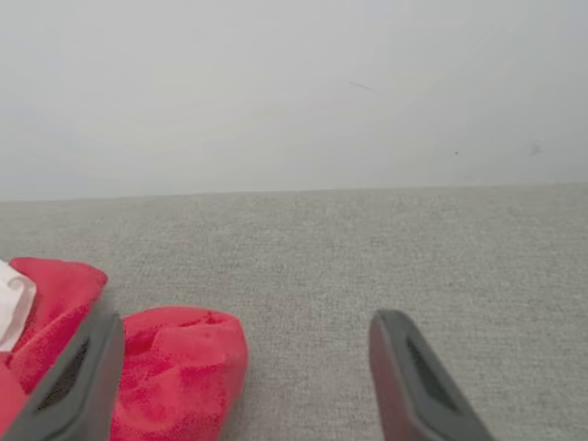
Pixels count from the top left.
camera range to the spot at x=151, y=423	6.0 inches
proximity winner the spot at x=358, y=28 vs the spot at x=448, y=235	the spot at x=448, y=235
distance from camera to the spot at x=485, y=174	20.3 inches
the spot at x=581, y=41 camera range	18.4 inches
